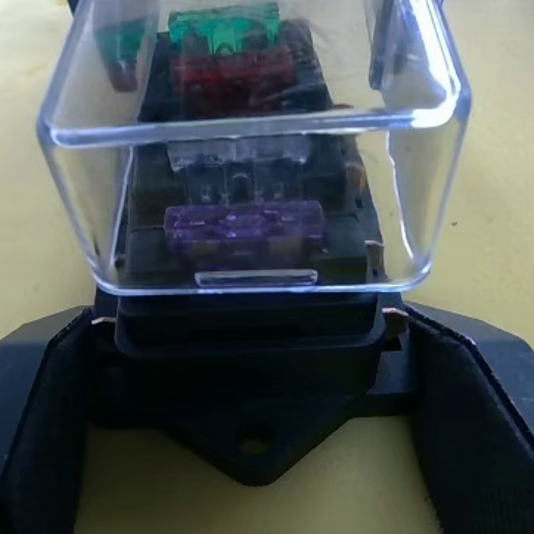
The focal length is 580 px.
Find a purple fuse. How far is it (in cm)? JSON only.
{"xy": [258, 235], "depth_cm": 7.2}
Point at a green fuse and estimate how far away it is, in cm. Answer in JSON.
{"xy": [233, 28], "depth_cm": 8.7}
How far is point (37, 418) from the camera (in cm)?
6.6
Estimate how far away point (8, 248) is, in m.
0.12
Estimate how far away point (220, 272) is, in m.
0.07
